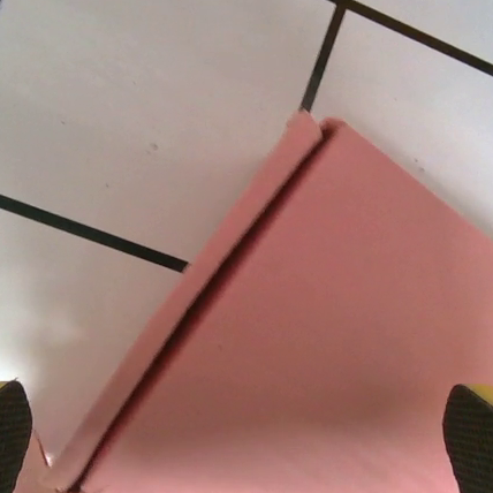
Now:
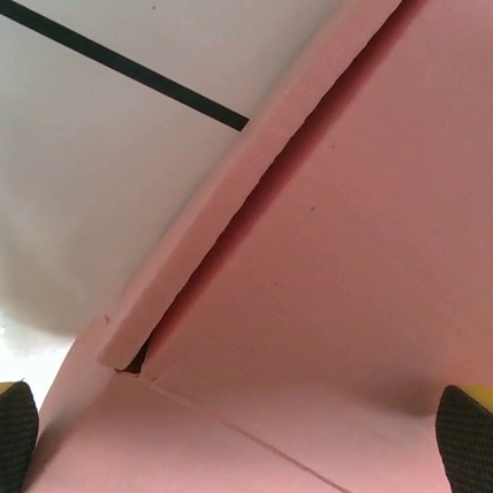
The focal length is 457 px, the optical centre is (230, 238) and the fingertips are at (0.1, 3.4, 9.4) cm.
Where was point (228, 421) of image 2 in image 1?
out of view
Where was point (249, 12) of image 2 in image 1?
[184, 180]
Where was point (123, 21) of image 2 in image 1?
[83, 198]
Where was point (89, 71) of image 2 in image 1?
[55, 239]
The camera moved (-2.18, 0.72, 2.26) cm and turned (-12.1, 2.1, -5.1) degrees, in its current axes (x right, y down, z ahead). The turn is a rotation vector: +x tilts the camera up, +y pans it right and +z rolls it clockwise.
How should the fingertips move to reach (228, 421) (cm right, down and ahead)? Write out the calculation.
Match in image 1: out of view, so can't triangulate
Depth ≈ 9.1 cm
Right of the camera = (x - centre x) × depth / focal length = (228 - 230) × 9.1 / 457 = 0.0 cm
Down from the camera = (y - centre y) × depth / focal length = (421 - 238) × 9.1 / 457 = 3.6 cm
From the fingertips = (right, down, depth) - fingertips = (0.0, 3.6, 9.1) - (0.1, 3.4, 9.4) = (-0.1, 0.2, -0.3) cm
Would closing now pinch that exact spot? yes
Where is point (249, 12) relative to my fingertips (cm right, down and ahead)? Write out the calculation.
Match in image 1: (184, 180)
Lens distortion: small
Without the rotation = (184, 180) rotated by (12.1, -2.1, 5.1) degrees = (174, 72)
Parallax in x = 174 - 249 = -75 px
Pixels from centre = 174 - 230 = -56 px
Depth = (focal length × move right - pixels from centre × move ahead) / parallax = (457 × (-2.18) - (-56) × 2.26) / (-75) = (-996.26 - (-126.56)) / (-75) = -869.7 / (-75) = 11.6 cm
Right of the camera = (x - centre x) × depth / focal length = (249 - 230) × 11.6 / 457 = 0.5 cm
Down from the camera = (y - centre y) × depth / focal length = (12 - 238) × 11.6 / 457 = -5.7 cm
From the fingertips = (right, down, depth) - fingertips = (0.5, -5.7, 11.6) - (0.1, 3.4, 9.4) = (0.4, -9.1, 2.2) cm
Would closing now pinch that exact spot? no
